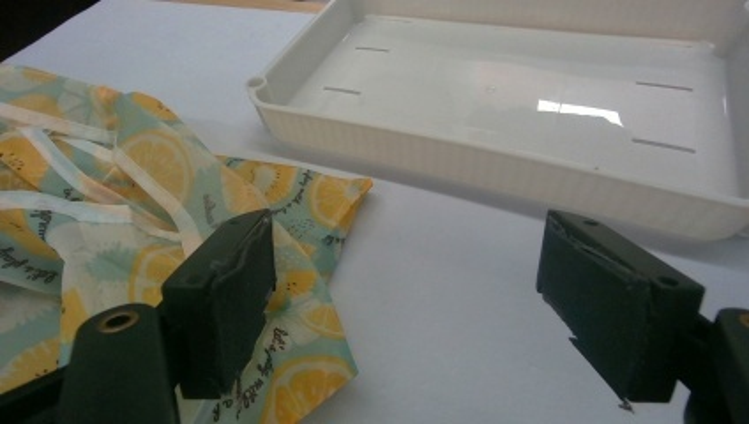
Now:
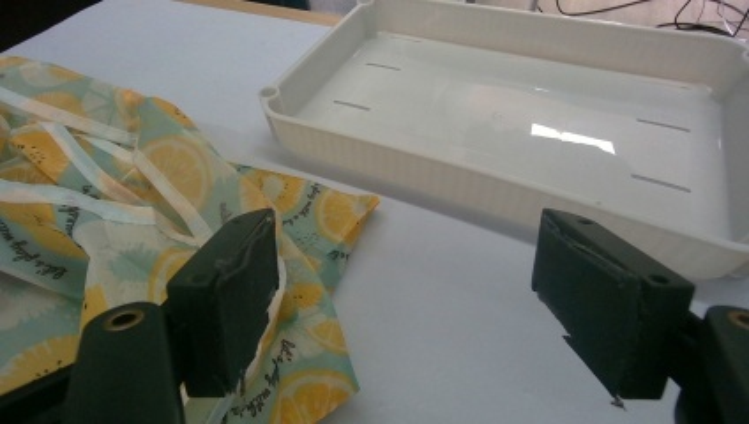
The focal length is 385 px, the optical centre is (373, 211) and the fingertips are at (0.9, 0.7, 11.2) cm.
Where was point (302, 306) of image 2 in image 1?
[296, 292]
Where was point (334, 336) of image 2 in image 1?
[329, 321]
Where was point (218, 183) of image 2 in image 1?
[200, 174]
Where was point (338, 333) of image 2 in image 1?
[333, 317]
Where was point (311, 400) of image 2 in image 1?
[308, 386]
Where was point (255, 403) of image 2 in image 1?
[247, 394]
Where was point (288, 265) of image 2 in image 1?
[280, 253]
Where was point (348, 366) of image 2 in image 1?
[346, 350]
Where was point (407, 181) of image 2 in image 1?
[400, 161]
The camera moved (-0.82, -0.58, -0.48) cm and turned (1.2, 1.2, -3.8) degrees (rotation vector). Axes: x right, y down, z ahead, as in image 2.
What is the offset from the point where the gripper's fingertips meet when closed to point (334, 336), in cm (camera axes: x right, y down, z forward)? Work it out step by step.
In image 1: (329, 321)
Lens distortion: small
Without the rotation = (329, 321) rotated by (-1.2, -1.2, 3.8) degrees = (313, 327)
Parallax in x = 313 − 334 = -21 px
Pixels from centre = 313 − 373 = -60 px
Depth = (focal length × move right − pixels from centre × move ahead) / parallax = (385 × (-0.82) − (-60) × (-0.48)) / (-21) = (-315.7 − 28.8) / (-21) = -344.5 / (-21) = 16.4 cm
Right of the camera = (x − centre x) × depth / focal length = (334 − 373) × 16.4 / 385 = -1.7 cm
Down from the camera = (y − centre y) × depth / focal length = (336 − 211) × 16.4 / 385 = 5.3 cm
Offset = (right, down, depth) − fingertips = (-1.7, 5.3, 16.4) − (0.9, 0.7, 11.2) = (-2.6, 4.6, 5.2) cm
Is that point where the fingertips would close? no
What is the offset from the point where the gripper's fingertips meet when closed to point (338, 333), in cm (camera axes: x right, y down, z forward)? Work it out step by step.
In image 1: (333, 317)
Lens distortion: small
Without the rotation = (333, 317) rotated by (-1.2, -1.2, 3.8) degrees = (317, 323)
Parallax in x = 317 − 338 = -21 px
Pixels from centre = 317 − 373 = -56 px
Depth = (focal length × move right − pixels from centre × move ahead) / parallax = (385 × (-0.82) − (-56) × (-0.48)) / (-21) = (-315.7 − 26.88) / (-21) = -342.58 / (-21) = 16.3 cm
Right of the camera = (x − centre x) × depth / focal length = (338 − 373) × 16.3 / 385 = -1.5 cm
Down from the camera = (y − centre y) × depth / focal length = (333 − 211) × 16.3 / 385 = 5.2 cm
Offset = (right, down, depth) − fingertips = (-1.5, 5.2, 16.3) − (0.9, 0.7, 11.2) = (-2.4, 4.5, 5.1) cm
Is that point where the fingertips would close? no
